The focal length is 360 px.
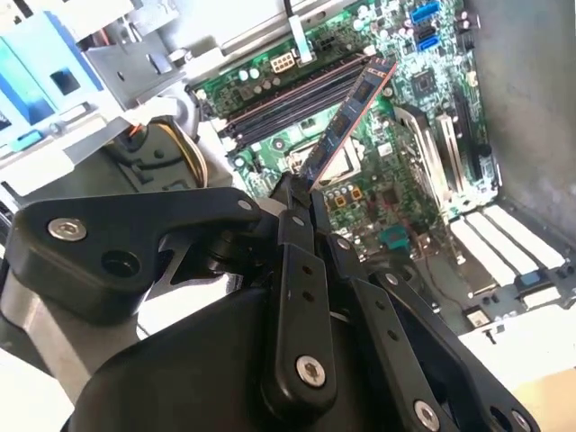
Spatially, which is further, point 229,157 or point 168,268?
point 229,157

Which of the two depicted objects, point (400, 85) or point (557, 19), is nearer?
point (557, 19)

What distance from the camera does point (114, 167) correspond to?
356 millimetres

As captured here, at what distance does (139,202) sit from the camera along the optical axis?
0.086 metres

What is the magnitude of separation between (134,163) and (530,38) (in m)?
0.352

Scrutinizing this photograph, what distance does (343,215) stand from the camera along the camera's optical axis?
1.295ft

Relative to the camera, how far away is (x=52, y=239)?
6.6 centimetres

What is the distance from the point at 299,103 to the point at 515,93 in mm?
181

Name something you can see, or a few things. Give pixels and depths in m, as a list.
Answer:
- green motherboard (400, 134): 0.318 m
- ram (353, 111): 0.152 m

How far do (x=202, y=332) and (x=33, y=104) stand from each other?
0.180 meters

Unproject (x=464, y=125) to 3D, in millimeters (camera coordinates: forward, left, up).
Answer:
(346, -174, 88)

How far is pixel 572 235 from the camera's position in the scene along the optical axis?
29.8 cm

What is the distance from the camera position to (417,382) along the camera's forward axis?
0.231 ft

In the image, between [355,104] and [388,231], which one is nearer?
[355,104]

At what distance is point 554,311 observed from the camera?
0.274m

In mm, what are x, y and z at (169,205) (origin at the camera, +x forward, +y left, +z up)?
(91, 30, 2)

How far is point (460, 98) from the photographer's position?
33.5 cm

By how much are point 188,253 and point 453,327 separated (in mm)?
252
